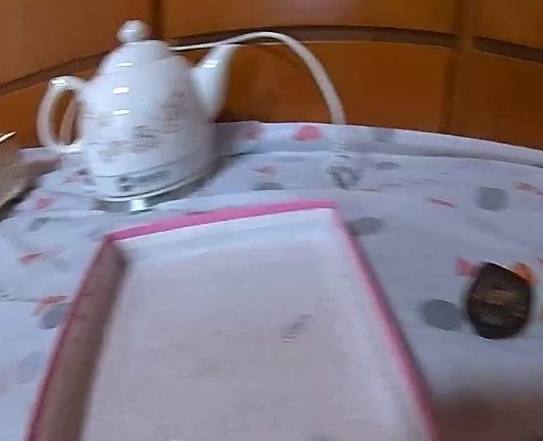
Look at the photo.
**Depth to the surface at (110,435), please. I need it in centimeters. Tell me briefly.**
Looks like 19.7 cm.

**Distance of the surface at (100,31) relative to the surface at (258,225)? I need it in centimeters. Tell me briefly.**
Around 42.9 cm.

**quick q: the surface at (111,350) under 10 cm from the cam? Yes or no?**
no

